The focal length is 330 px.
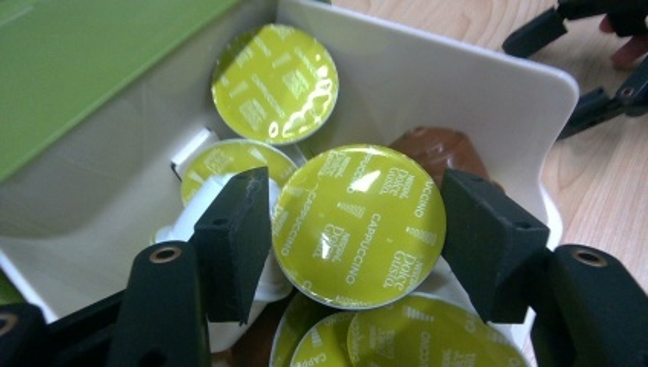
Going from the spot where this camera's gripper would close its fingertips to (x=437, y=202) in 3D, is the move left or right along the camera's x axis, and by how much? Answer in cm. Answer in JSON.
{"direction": "right", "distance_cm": 2.1}

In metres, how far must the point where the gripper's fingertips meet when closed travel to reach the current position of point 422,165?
0.031

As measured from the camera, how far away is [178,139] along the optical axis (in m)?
0.144

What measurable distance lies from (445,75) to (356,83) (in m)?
0.041

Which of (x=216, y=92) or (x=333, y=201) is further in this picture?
(x=216, y=92)

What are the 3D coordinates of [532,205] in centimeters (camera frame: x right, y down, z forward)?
(8.8, 0.9, 13.9)

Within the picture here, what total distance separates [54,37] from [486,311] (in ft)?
0.554

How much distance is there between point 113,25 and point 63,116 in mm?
51

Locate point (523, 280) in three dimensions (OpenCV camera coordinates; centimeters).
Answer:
(4.2, 2.0, 6.9)

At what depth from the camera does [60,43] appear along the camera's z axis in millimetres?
121

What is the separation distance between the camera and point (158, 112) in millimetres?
130

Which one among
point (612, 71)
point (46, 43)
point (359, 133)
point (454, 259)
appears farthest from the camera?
point (612, 71)

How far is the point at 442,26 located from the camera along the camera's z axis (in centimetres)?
30.6

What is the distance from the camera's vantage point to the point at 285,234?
9.1cm

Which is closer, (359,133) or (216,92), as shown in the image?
(216,92)

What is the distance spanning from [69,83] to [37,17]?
6.0 cm

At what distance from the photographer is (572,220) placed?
0.192 metres

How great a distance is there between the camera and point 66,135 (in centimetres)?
9.3

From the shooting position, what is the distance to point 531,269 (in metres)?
0.069

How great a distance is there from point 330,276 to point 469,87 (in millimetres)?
86

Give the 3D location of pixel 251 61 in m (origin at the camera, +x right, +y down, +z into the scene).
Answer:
(-0.031, -0.052, 0.142)

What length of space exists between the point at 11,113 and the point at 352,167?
0.103 m

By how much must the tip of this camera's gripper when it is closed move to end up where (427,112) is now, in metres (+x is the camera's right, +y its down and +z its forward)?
(0.034, -0.037, 0.026)

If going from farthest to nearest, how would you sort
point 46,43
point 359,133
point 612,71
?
1. point 612,71
2. point 359,133
3. point 46,43

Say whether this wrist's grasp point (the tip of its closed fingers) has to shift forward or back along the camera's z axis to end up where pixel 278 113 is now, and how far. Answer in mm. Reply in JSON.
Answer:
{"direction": "forward", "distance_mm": 25}

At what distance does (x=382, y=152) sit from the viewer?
0.097m
